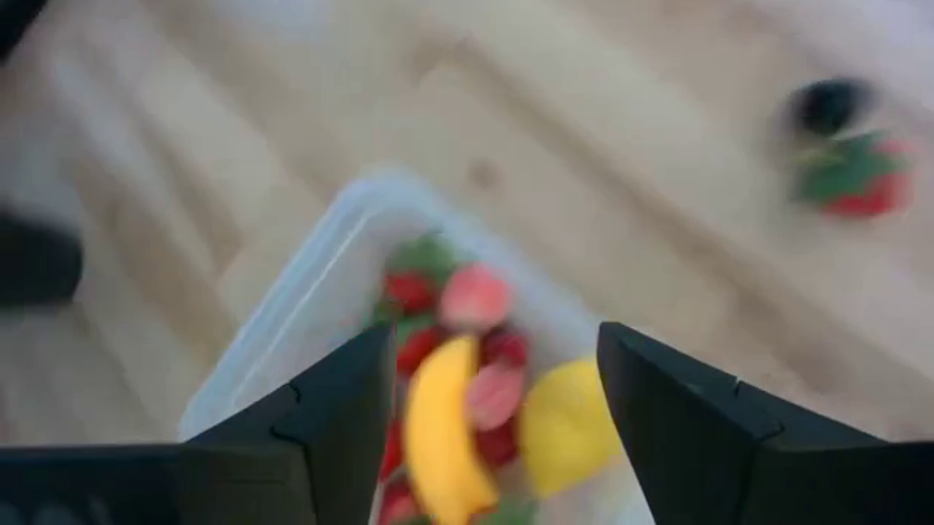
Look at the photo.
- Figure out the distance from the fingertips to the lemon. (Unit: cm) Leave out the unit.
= 12.4
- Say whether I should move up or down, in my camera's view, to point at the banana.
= down
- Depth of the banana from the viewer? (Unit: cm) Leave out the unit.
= 22.0
